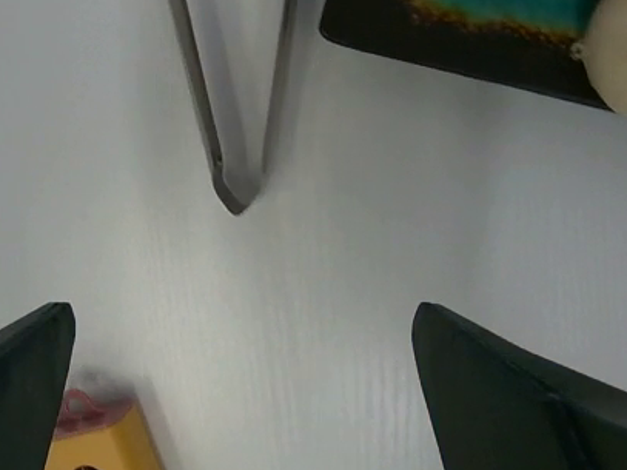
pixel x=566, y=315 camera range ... 0.267 m
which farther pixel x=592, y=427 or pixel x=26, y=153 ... Pixel x=26, y=153
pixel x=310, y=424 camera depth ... 0.286 m
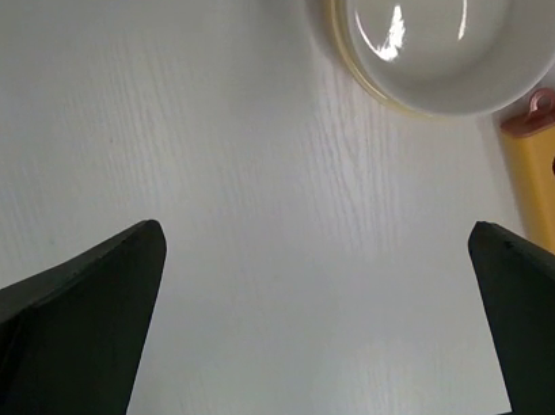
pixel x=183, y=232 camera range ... 0.318 m
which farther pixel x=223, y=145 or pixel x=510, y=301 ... Pixel x=223, y=145
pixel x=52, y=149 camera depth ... 0.295 m
